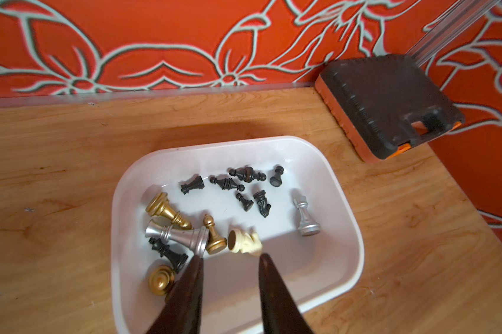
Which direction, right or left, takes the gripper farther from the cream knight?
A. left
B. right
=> A
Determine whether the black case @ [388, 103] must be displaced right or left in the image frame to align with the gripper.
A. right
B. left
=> B
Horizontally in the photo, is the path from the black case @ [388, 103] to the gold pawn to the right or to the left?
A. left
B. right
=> A
